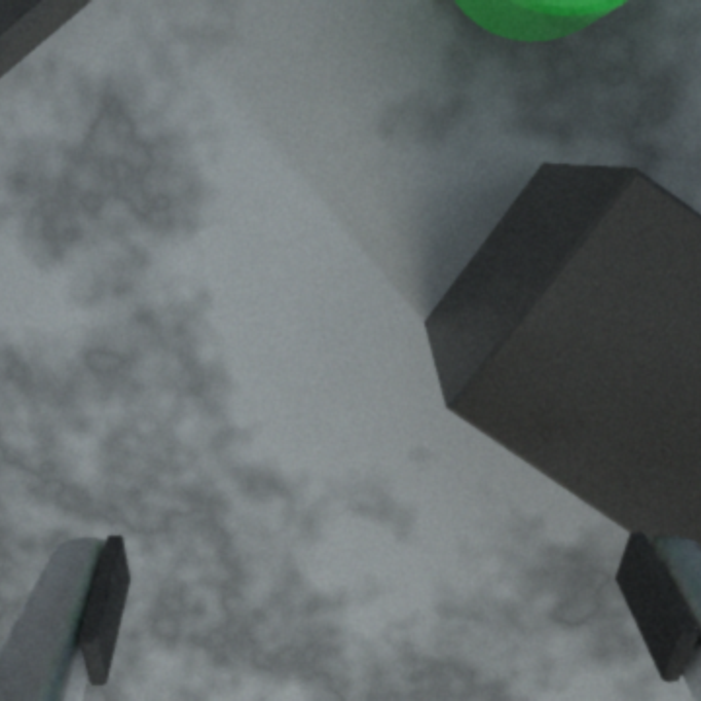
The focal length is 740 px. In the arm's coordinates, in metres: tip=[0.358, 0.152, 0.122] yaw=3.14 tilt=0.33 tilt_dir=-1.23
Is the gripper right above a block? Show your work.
Block: at (700, 407)
Going straight down, the gripper lands at: (377, 362)
Error right in the picture: about 0.049 m
Error up in the picture: about 0.012 m (measured in the arm's xy plane; from this camera angle, the point appears below the landing spot)
Picture right, in the arm's axes = (cos(yaw), sin(yaw)) = (cos(3.14), sin(3.14)) = (-1.000, 0.002)
Picture up, in the arm's axes = (-sin(yaw), cos(yaw)) = (-0.002, -1.000)
Move = error right * picture right + error up * picture up = 0.049 * (-1.000, 0.002) + 0.012 * (-0.002, -1.000) = (-0.049, -0.012) m
New position = tip + move = (0.358, 0.152) + (-0.049, -0.012) = (0.309, 0.140) m
Distance to move = sqrt((-0.049)^2 + (-0.012)^2) = 0.050 m
Lined up (within 0.02 m)? 0.050 >= 0.02, so no
